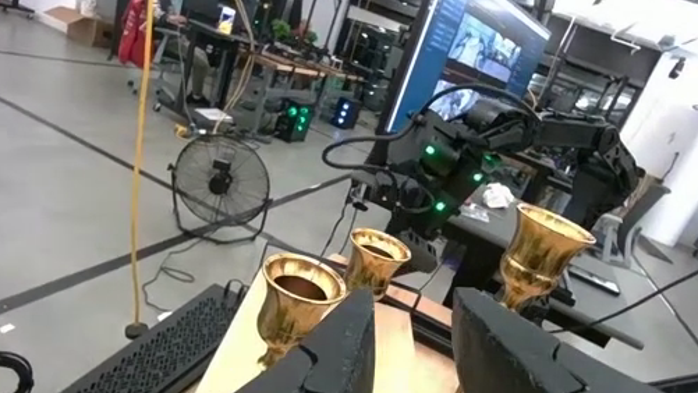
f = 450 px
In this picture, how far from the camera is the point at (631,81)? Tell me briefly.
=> Maybe 4.94 m.
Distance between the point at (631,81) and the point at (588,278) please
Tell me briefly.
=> About 4.74 m apart.
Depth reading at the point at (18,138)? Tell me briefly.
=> That's 2.90 m.
